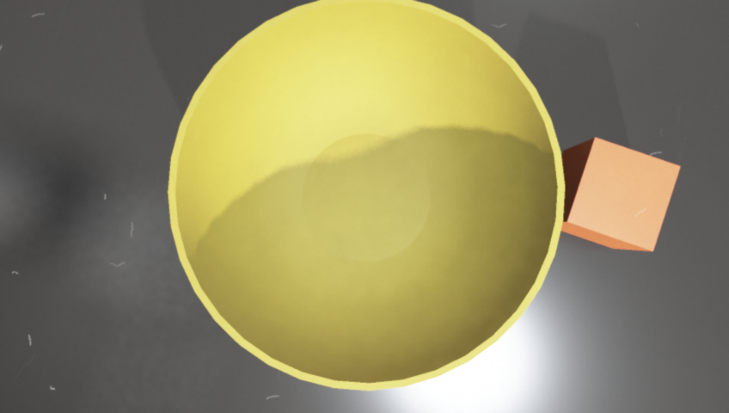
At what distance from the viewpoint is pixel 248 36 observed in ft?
0.781

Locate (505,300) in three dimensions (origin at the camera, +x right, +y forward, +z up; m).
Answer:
(0.063, 0.245, -0.042)

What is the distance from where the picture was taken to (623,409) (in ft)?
0.957

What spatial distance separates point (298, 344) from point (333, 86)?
0.128 m

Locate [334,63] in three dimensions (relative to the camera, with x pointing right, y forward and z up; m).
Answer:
(-0.015, 0.273, 0.071)

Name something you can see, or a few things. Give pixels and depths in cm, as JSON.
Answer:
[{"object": "bowl", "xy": [366, 193], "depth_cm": 29.3}]

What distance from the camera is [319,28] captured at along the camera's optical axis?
25.3 centimetres

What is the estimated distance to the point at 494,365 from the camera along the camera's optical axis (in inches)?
11.53

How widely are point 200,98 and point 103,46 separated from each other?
0.103 m

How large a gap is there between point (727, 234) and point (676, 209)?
0.098 feet

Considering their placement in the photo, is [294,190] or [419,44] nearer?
[419,44]

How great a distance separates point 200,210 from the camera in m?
0.253

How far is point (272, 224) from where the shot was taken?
286 millimetres

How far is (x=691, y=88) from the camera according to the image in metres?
0.299

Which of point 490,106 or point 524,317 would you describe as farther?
point 524,317

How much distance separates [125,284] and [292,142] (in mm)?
117

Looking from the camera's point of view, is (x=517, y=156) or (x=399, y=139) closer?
(x=517, y=156)

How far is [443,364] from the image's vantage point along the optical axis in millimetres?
234
